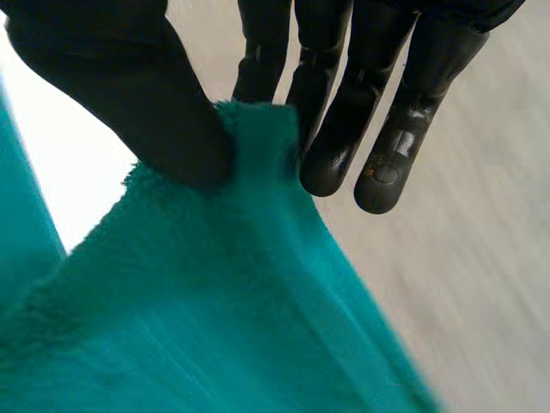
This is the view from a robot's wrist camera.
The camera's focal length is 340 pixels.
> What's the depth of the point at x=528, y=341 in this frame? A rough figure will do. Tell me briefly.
From the viewpoint of this photo, the point at x=528, y=341 is 20 inches away.
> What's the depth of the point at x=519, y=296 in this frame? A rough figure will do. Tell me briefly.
From the viewpoint of this photo, the point at x=519, y=296 is 20 inches away.
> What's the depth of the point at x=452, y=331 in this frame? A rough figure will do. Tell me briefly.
From the viewpoint of this photo, the point at x=452, y=331 is 21 inches away.
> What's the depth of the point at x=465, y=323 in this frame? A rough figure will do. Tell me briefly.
From the viewpoint of this photo, the point at x=465, y=323 is 21 inches away.
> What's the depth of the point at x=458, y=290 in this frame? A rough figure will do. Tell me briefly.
From the viewpoint of this photo, the point at x=458, y=290 is 21 inches away.
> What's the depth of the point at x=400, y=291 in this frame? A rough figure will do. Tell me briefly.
From the viewpoint of this photo, the point at x=400, y=291 is 23 inches away.
